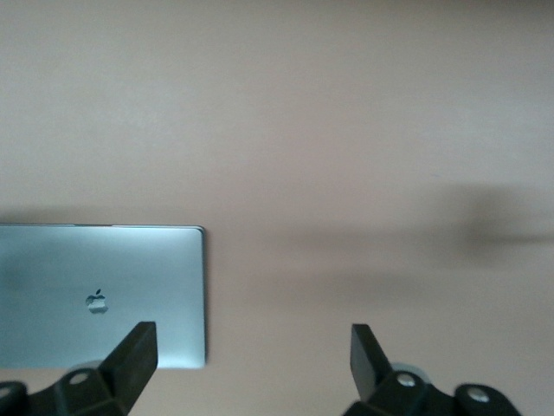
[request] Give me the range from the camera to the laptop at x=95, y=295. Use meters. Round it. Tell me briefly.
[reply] Maybe 0.48 m.
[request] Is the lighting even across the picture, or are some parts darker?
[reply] It's uneven, with soft dim light, darker upper corners and a blurry shadow on the right.
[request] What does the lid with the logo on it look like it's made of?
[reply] It looks like smooth, silvery metal, probably aluminum.
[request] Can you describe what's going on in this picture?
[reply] A closed silver laptop with an Apple logo lies at the left on a plain beige surface, partly cut off by the edge of the picture. Two black gripper fingers reach in from the bottom, and a soft dark shadow falls on the right. The rest of the surface is empty.
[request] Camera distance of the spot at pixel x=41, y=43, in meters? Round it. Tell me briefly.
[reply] It's roughly 0.44 m from the lens.
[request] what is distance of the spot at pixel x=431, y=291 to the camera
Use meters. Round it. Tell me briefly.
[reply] Looks like 0.50 m.
